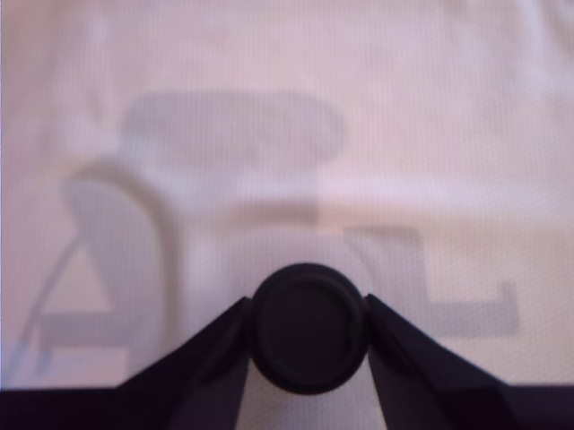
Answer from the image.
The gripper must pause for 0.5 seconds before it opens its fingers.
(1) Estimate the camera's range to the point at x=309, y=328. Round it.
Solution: 11 centimetres
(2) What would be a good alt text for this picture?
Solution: A dark round object sits between two black gripper fingers above a pale cloth with grey shapes on it.
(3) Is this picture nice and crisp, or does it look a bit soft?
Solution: It looks soft and slightly blurry, with little fine detail.
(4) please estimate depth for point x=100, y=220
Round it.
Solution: 17 centimetres
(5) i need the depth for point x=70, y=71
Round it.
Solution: 18 centimetres
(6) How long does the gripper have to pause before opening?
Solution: 0.5 seconds
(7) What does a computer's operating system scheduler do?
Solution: It decides which program or task gets to use the processor and when.
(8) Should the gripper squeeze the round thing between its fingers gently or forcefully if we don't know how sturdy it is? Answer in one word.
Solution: Gently
